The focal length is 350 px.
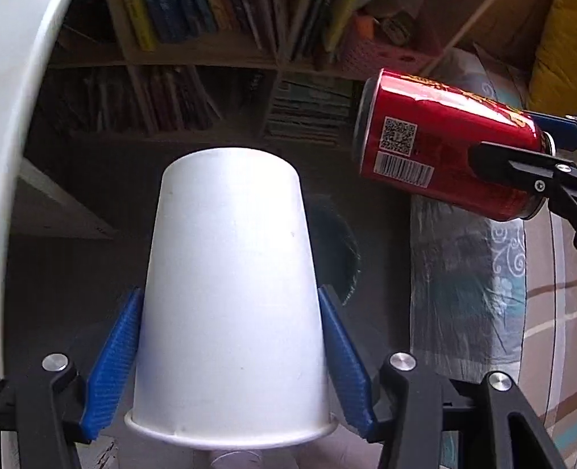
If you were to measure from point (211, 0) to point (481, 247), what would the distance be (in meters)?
0.680

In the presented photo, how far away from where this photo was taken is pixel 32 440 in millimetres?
42

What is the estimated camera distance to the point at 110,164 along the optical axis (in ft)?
2.803

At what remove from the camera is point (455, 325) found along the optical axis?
0.683m

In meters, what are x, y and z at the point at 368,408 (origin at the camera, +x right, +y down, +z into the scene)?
(0.019, 0.038, 0.069)

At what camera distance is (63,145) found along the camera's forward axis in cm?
72.5

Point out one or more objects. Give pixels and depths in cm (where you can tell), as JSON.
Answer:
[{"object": "patterned bed", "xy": [569, 312]}, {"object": "dark floor", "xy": [92, 278], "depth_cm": 79.4}, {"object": "white paper cup", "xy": [228, 295], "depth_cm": 8.6}]

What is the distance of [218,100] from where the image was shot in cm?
87.4

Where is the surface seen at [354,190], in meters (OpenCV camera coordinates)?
(0.197, -0.128, 1.021)

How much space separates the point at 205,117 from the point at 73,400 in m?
0.901

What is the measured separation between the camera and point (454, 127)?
0.147 m

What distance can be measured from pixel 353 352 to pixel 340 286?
0.649 meters

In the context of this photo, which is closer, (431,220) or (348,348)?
(348,348)

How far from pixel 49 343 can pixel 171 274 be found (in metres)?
0.907

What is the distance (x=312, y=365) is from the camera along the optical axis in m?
0.090

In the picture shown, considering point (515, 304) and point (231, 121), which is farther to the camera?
point (231, 121)

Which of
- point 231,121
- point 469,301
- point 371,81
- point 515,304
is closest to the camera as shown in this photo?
point 371,81

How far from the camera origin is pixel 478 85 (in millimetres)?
622
